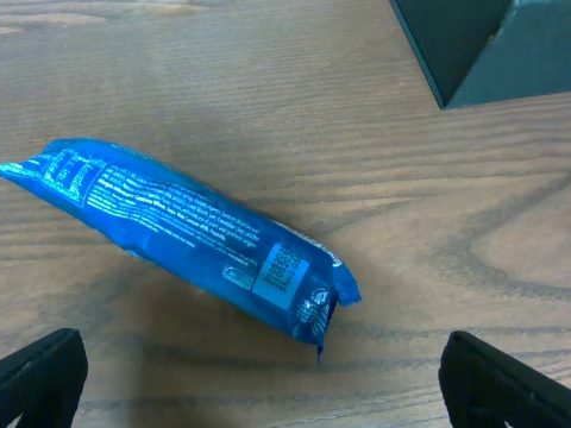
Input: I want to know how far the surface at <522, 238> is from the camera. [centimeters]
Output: 22.1 centimeters.
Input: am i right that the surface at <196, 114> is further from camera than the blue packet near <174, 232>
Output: Yes.
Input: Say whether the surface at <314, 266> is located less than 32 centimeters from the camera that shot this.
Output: Yes.
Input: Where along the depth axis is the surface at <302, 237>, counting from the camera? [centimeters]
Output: 17.5 centimeters.
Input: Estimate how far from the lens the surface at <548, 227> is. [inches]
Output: 8.9 inches.
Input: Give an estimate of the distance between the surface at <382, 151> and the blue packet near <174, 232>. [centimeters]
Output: 13.6 centimeters.
